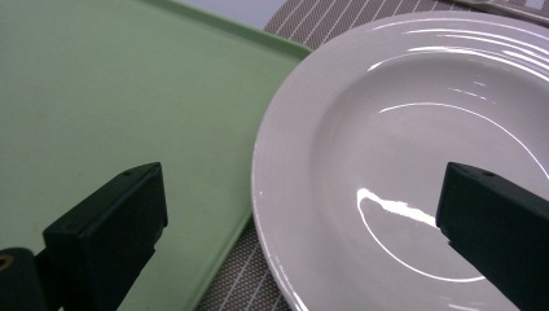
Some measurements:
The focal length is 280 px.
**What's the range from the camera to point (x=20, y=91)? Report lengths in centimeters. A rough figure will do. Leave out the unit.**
24

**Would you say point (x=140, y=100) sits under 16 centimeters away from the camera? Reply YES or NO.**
NO

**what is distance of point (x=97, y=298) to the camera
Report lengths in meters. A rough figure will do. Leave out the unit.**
0.06

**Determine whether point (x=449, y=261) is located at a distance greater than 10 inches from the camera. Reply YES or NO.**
NO

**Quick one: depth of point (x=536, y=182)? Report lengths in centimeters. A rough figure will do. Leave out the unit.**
16

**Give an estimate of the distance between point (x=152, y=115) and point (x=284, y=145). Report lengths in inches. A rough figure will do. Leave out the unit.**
4

